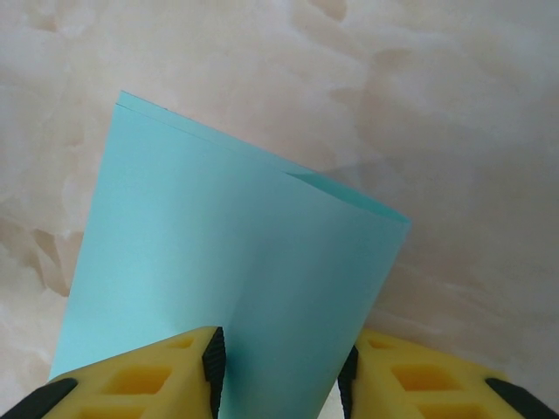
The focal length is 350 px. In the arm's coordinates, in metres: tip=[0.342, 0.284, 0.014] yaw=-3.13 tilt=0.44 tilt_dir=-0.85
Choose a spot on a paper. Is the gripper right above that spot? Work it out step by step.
Paper: at (210, 230)
Spot straight below the gripper: (282, 342)
Offset right in the image ≈ -0.019 m
Offset up in the image ≈ 0.030 m
Image right, in the arm's axes = (cos(yaw), sin(yaw)) = (cos(-3.13), sin(-3.13)) = (-1.000, -0.012)
Image up, in the arm's axes = (-sin(yaw), cos(yaw)) = (0.012, -1.000)
Move = offset right × image right + offset up × image up = -0.019 × (-1.000, -0.012) + 0.030 × (0.012, -1.000) = (0.019, -0.030) m
New position = tip + move = (0.342, 0.284) + (0.019, -0.030) = (0.361, 0.254) m
Length of the move = √(0.019² + (-0.030)²) = 0.036 m
Lined up (within 0.02 m)? 0.036 ≥ 0.02, so no
